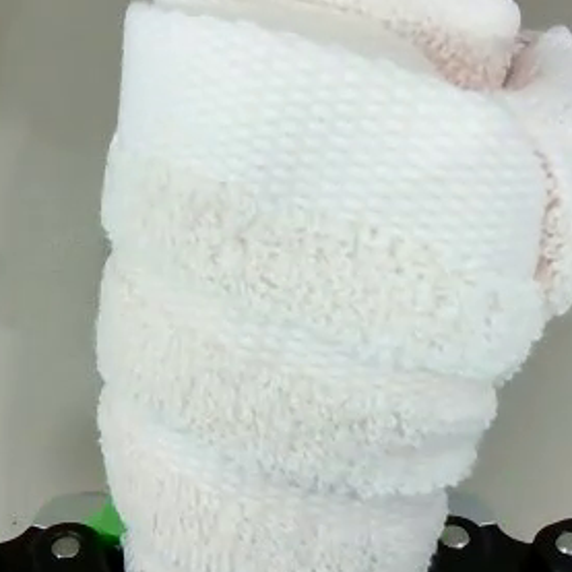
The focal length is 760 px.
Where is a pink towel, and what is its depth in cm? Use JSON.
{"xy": [325, 333], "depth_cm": 8.1}
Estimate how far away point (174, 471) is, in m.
0.09
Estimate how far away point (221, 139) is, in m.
0.08
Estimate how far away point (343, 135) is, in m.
0.08
